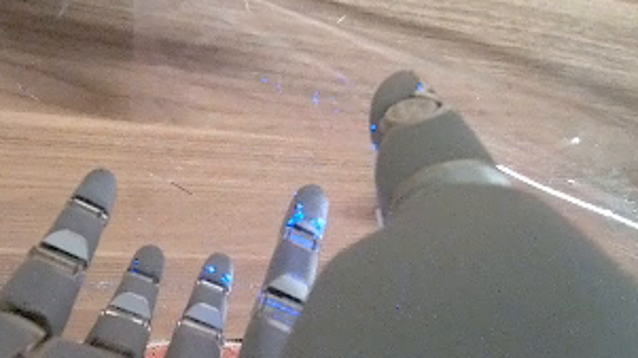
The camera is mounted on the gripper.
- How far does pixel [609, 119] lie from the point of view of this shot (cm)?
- Somewhere near 31.6 cm.
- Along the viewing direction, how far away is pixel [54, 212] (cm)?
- Estimated at 30.1 cm.
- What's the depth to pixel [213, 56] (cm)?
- The camera is 21.4 cm from pixel [213, 56].
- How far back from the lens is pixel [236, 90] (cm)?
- Roughly 23.4 cm from the viewpoint.
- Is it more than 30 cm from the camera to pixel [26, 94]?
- No.
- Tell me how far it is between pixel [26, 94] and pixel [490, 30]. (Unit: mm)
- Best guess: 211 mm.
